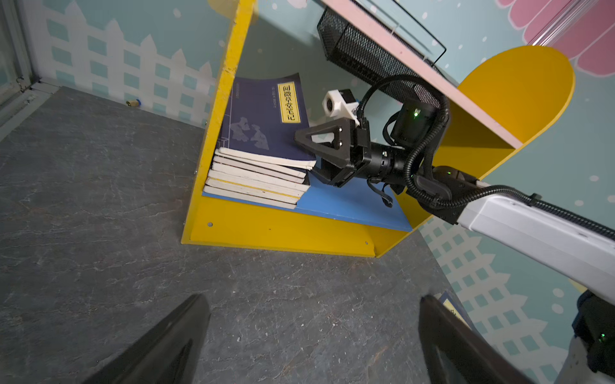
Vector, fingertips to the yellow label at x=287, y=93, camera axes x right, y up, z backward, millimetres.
-42, 200, -280
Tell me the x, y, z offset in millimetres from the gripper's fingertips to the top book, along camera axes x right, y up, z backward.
-72, 158, -250
